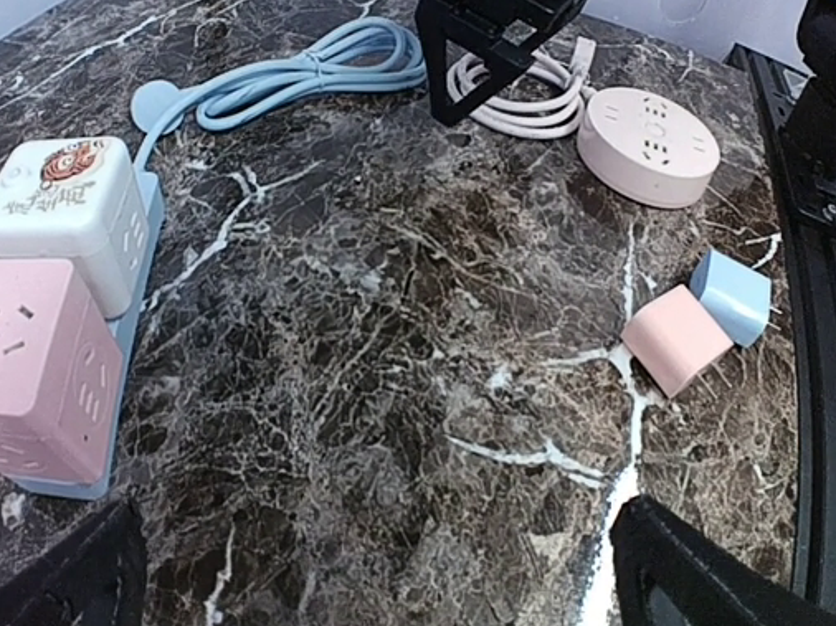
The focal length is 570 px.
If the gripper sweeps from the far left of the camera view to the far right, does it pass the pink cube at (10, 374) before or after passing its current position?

before

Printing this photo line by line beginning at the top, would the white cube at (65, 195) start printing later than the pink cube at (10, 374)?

no

